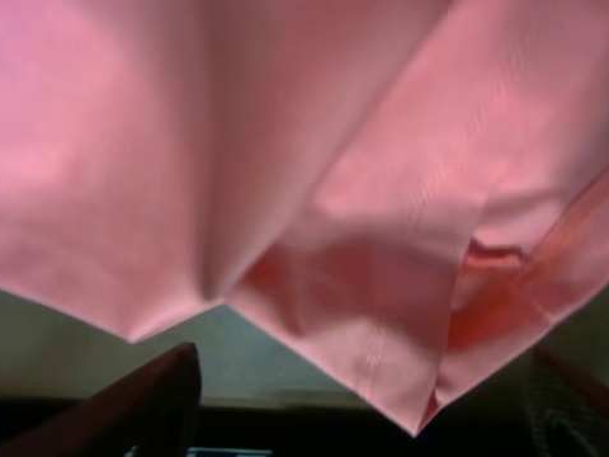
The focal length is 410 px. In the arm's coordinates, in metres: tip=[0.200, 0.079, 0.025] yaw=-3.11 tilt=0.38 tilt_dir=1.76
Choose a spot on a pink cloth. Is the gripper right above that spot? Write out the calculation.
Pink cloth: pixel (387, 170)
Where the gripper would land: (358, 312)
Offset right in the image ≈ 0.009 m
Offset up in the image ≈ 0.028 m
Image right, in the arm's axes = (cos(yaw), sin(yaw)) = (cos(-3.11), sin(-3.11)) = (-1.000, -0.032)
Image up, in the arm's axes = (-sin(yaw), cos(yaw)) = (0.032, -1.000)
Move = offset right × image right + offset up × image up = 0.009 × (-1.000, -0.032) + 0.028 × (0.032, -1.000) = (-0.008, -0.028) m
Target = tip + move = (0.200, 0.079) + (-0.008, -0.028) = (0.192, 0.051) m
Distance to move = √((-0.008)² + (-0.028)²) = 0.029 m
Lined up (within 0.02 m)? 0.029 ≥ 0.02, so no
